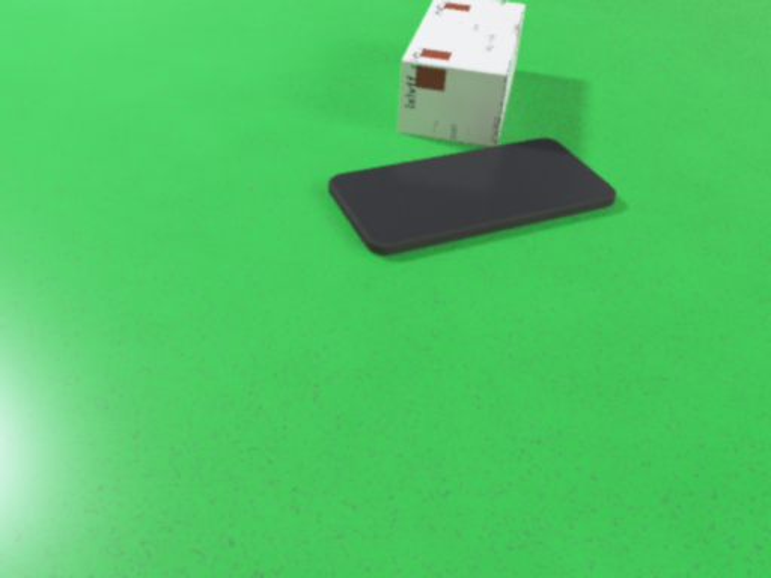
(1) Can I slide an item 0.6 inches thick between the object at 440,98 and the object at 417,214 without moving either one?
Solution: no
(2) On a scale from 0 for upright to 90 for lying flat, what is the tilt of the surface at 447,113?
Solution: approximately 0°
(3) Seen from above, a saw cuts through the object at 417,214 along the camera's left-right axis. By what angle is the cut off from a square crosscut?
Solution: approximately 64°
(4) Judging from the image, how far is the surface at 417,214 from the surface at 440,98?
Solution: approximately 4.1 inches
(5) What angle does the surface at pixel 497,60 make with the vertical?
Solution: approximately 90°
